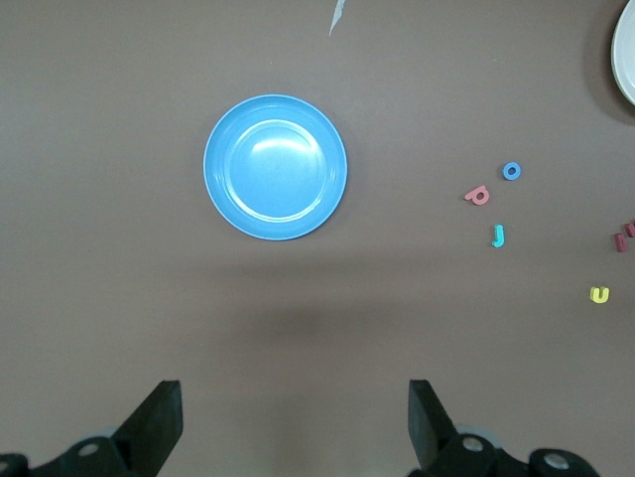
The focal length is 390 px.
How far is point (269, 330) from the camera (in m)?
0.592
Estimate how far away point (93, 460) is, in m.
0.099
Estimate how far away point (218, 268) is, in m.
0.577
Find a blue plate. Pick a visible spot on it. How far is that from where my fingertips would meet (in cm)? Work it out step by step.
Where the fingertips would meet: pixel (296, 388), depth: about 16.4 cm
Blue plate: pixel (274, 159), depth: about 54.8 cm
Ahead = object depth - fingertip depth = 54.8 - 16.4 = 38.4 cm
Right of the fingertips: about -5.6 cm
Down from the fingertips: about -18.1 cm
Distance = sqrt(ahead^2 + right^2 + down^2) = sqrt(38.4^2 + (-5.6)^2 + (-18.1)^2) = 42.8 cm
